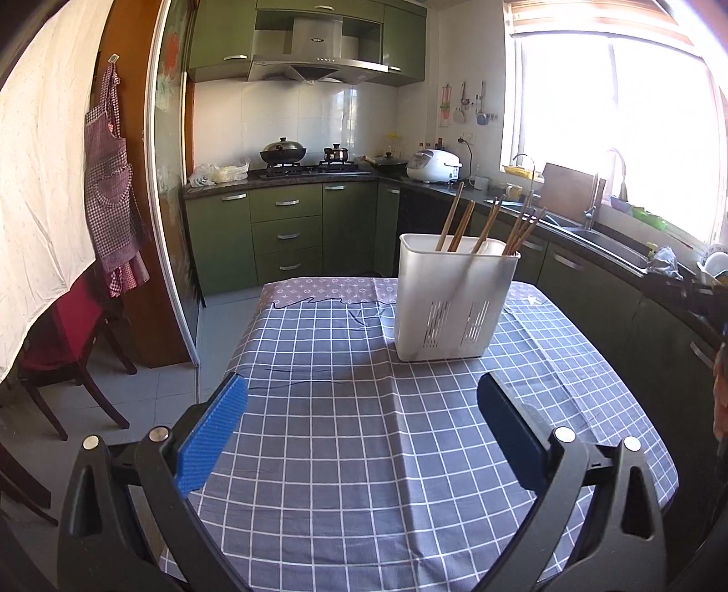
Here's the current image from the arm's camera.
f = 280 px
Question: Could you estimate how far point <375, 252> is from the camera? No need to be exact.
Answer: Looks like 210 centimeters.

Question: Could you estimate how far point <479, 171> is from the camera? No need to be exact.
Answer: Roughly 163 centimeters.

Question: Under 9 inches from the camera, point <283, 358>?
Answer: no

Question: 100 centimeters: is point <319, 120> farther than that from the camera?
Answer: yes

